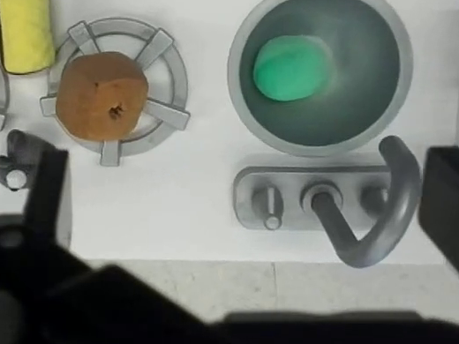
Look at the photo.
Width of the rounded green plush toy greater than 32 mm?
yes

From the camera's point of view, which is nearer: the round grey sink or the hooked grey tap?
the hooked grey tap

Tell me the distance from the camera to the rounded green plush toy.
approx. 593 mm

